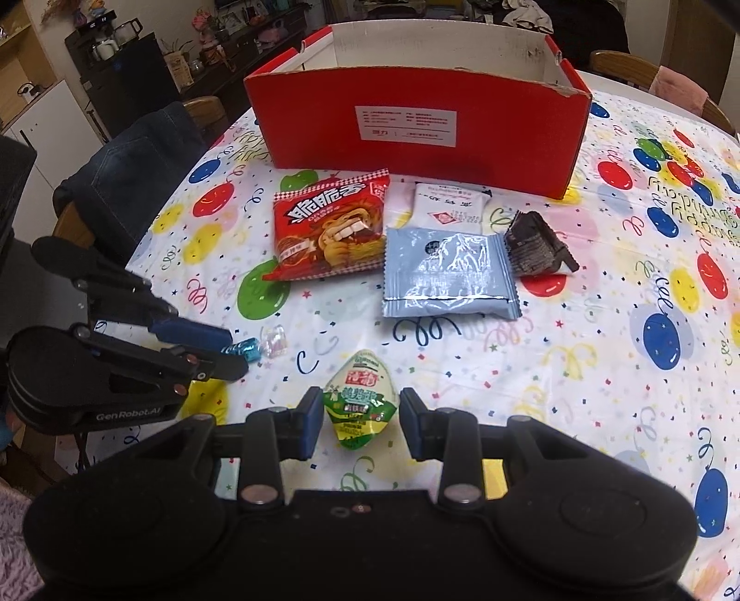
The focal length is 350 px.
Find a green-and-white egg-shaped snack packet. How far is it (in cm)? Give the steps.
Position in the image: (361, 407)
Opposite edges: (331, 421), (390, 375)
Size in pixels = √((390 − 331)² + (421 − 375)²) = 75 px
True size ≈ 3.3 cm
Depth = focal length × true size / size in pixels = 350 × 3.3 / 75 = 15.4 cm
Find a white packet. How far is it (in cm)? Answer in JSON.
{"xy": [448, 207], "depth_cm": 24.5}
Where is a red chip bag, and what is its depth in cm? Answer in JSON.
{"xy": [329, 226], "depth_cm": 22.3}
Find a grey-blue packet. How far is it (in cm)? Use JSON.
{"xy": [448, 277], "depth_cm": 20.1}
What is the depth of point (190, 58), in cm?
202.6
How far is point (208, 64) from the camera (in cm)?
207.3
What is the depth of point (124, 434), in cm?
20.0
